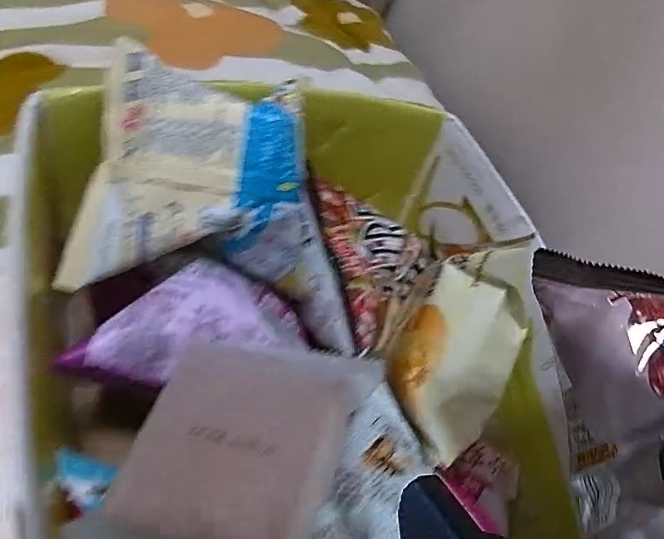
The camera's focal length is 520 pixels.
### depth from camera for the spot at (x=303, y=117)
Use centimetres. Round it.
approximately 28 centimetres

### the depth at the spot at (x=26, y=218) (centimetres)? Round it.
approximately 17 centimetres

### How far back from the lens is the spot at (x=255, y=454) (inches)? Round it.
approximately 6 inches

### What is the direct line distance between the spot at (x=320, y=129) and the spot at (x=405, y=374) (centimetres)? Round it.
approximately 14 centimetres

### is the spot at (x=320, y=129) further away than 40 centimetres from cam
nope

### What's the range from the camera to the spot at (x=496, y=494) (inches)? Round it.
approximately 9 inches

